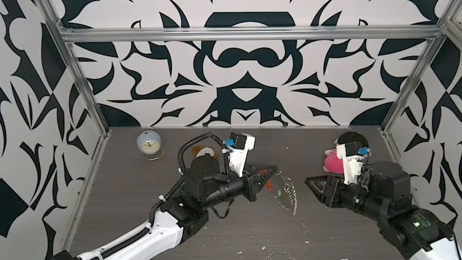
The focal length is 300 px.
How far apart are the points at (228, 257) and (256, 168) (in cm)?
36.9
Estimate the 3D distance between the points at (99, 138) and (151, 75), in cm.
39.7
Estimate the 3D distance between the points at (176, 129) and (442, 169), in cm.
97.3
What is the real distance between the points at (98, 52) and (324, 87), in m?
0.826
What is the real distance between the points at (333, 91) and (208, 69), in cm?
48.9
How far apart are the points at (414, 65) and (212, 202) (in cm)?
92.6
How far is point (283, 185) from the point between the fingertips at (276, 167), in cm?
4.8
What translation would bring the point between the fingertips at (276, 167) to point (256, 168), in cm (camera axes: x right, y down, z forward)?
-5.2, -0.1, -4.7
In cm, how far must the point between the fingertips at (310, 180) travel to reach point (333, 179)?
10.4
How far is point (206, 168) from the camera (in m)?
0.578
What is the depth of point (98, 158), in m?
1.199
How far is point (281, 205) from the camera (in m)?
0.867
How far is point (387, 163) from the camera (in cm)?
56.3
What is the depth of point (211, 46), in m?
1.018
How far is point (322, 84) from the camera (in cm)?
114.4
